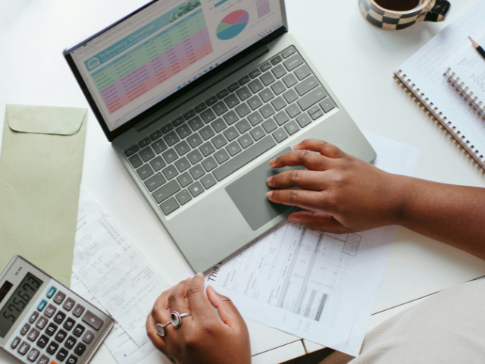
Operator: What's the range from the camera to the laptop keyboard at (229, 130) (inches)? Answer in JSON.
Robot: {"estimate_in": 30}
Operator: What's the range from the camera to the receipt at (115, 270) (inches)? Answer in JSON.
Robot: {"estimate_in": 29}
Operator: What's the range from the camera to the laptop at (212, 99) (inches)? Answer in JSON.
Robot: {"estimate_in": 30}
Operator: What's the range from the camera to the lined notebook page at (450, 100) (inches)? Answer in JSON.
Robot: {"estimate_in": 32}
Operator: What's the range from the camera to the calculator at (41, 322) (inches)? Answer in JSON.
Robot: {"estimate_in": 28}
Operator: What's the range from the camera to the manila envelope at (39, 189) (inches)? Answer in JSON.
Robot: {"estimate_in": 29}
